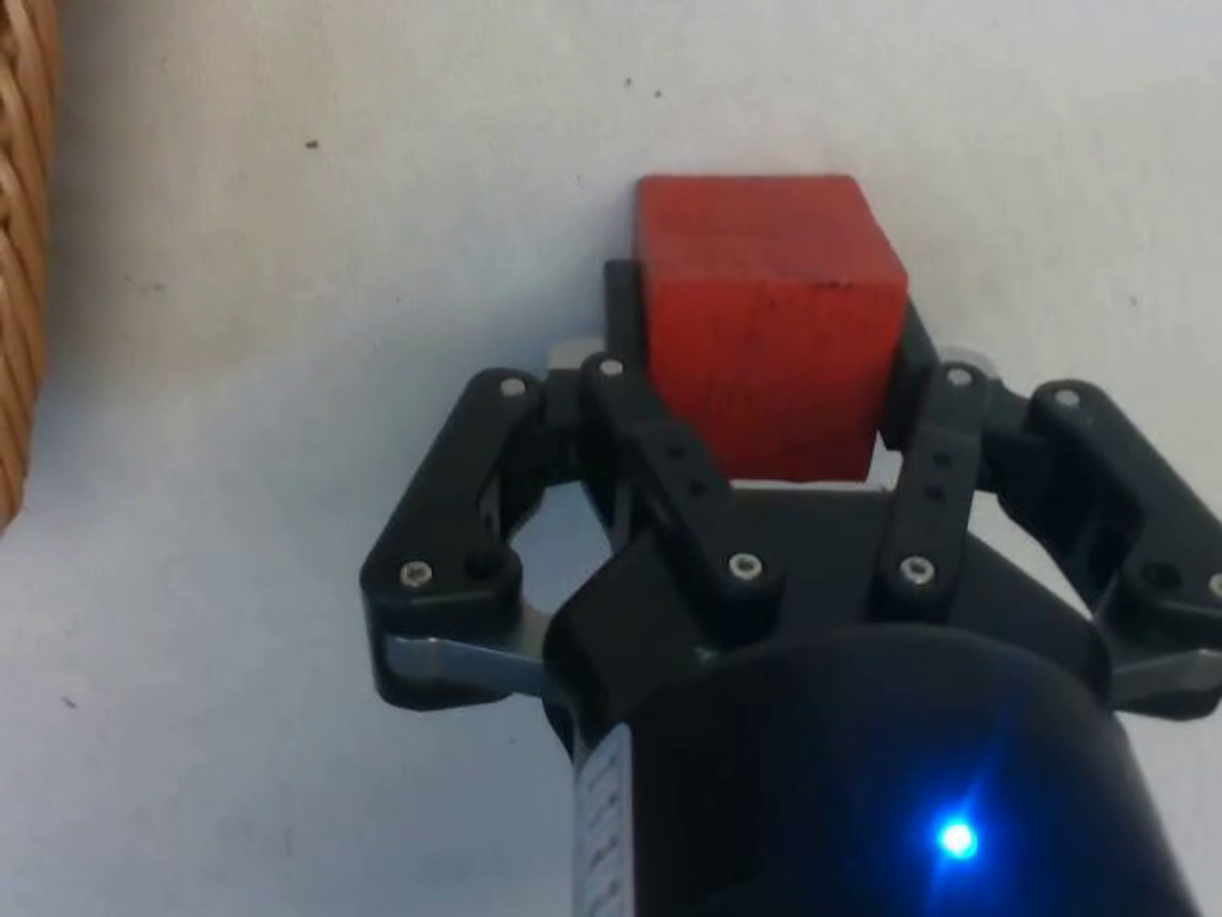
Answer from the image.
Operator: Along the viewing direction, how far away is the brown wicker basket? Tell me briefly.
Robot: Somewhere near 0.183 metres.
